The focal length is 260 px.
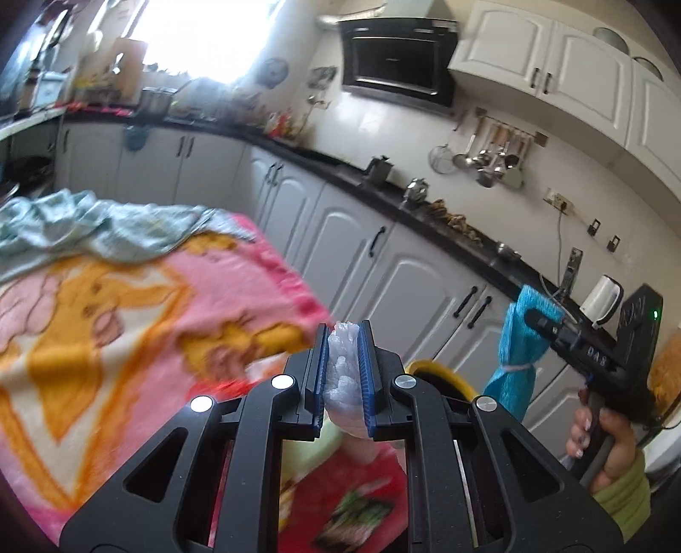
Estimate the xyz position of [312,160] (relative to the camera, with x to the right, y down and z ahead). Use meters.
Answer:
(-0.150, -0.592, 1.312)

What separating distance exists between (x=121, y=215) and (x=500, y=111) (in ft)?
5.467

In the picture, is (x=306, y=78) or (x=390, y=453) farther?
(x=306, y=78)

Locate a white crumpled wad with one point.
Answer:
(342, 361)

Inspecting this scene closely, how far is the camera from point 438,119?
128.2cm

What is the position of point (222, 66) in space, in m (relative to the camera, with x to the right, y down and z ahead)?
(-0.931, -1.615, 1.443)

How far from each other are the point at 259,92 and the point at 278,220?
1366mm

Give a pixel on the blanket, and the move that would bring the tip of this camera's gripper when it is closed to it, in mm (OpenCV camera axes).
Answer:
(127, 306), offset (-316, 18, 162)

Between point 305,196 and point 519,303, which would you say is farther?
point 305,196

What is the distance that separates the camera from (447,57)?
3.098 ft

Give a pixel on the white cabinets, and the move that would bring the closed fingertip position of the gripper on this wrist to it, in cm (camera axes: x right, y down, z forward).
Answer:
(383,272), offset (16.2, -2.9, 85.8)

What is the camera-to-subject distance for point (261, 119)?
1891 millimetres

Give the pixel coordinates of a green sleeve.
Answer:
[626, 502]

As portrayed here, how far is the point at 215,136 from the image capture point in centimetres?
136.7

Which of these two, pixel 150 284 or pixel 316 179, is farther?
pixel 316 179

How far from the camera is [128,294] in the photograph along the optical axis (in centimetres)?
31.1

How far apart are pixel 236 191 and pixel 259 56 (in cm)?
125.4

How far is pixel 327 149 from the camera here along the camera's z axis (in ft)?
6.025

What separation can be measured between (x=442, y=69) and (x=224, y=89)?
1619 millimetres

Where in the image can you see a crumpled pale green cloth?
[85, 221]

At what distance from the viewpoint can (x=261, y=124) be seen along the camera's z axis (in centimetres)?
189.0

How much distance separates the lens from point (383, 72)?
1.307 meters
